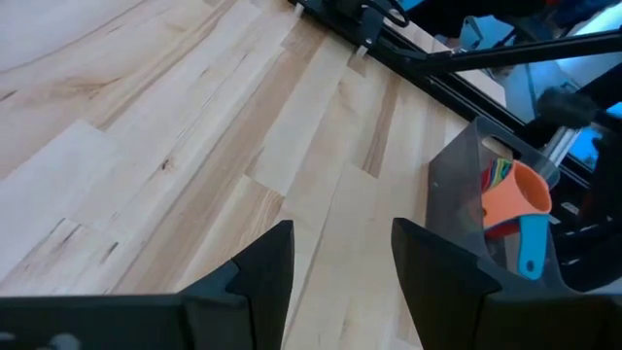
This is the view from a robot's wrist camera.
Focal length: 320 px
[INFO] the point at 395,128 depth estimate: 415 mm
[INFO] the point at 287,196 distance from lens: 293 mm
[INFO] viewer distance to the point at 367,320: 269 mm
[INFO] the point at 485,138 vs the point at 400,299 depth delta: 82 mm
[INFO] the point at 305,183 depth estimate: 310 mm
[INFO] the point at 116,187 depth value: 233 mm
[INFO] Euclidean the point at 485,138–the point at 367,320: 256 mm
